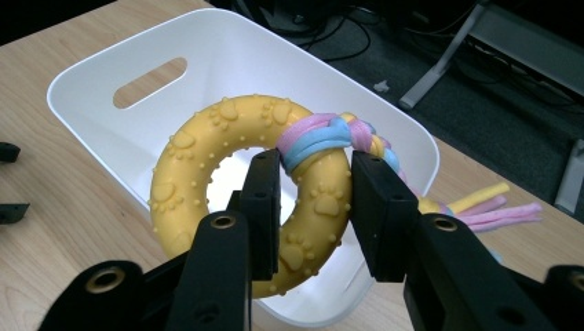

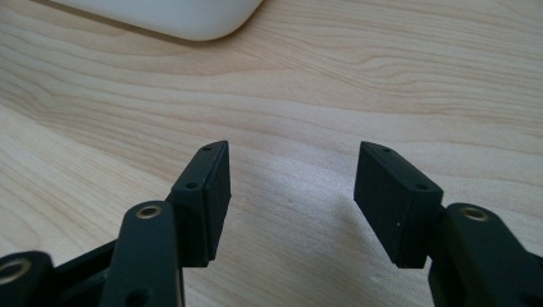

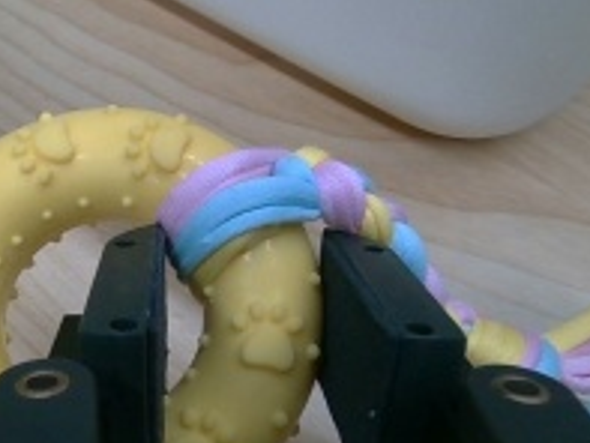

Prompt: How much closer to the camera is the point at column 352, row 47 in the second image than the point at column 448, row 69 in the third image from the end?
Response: 141.9 centimetres

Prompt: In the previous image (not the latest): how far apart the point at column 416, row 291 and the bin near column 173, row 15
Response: 17.0 centimetres

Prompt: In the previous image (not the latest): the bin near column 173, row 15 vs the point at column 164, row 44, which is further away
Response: the point at column 164, row 44

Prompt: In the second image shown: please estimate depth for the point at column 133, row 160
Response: 13.6 centimetres

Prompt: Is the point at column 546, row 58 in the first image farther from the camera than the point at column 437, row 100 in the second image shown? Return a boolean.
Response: true

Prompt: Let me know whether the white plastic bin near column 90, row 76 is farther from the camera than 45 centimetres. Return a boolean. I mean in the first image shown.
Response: false

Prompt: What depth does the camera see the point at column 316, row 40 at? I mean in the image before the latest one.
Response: 16.5 centimetres

